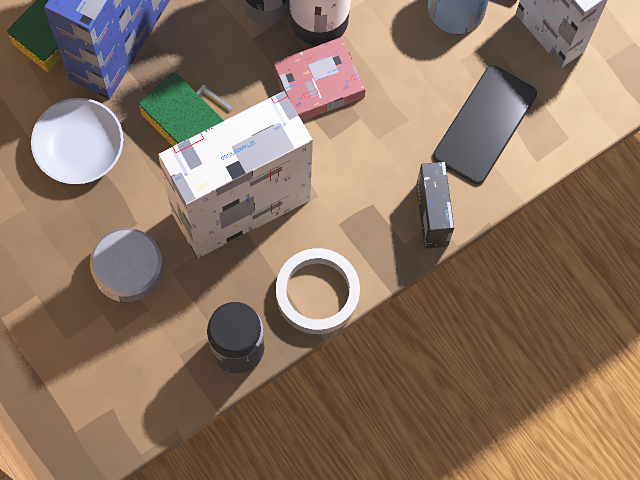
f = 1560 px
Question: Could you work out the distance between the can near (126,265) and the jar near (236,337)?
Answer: About 0.19 m

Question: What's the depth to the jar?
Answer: About 1.74 m

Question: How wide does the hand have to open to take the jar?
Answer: About 0.06 m

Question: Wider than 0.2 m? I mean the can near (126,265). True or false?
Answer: False

